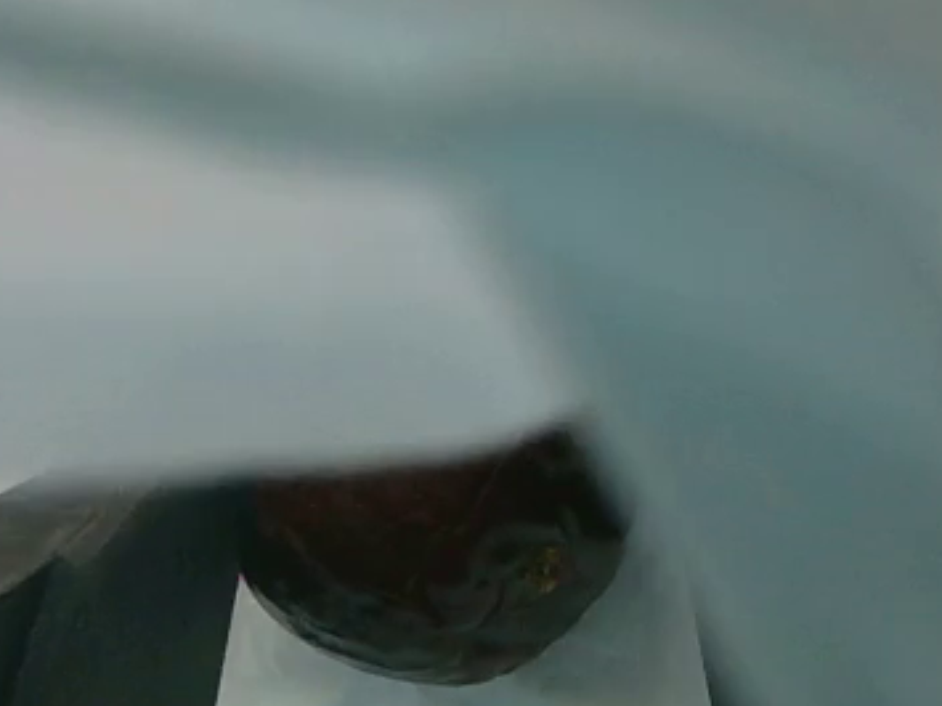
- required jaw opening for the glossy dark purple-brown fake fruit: 1 inch
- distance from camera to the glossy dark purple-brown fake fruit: 5 inches
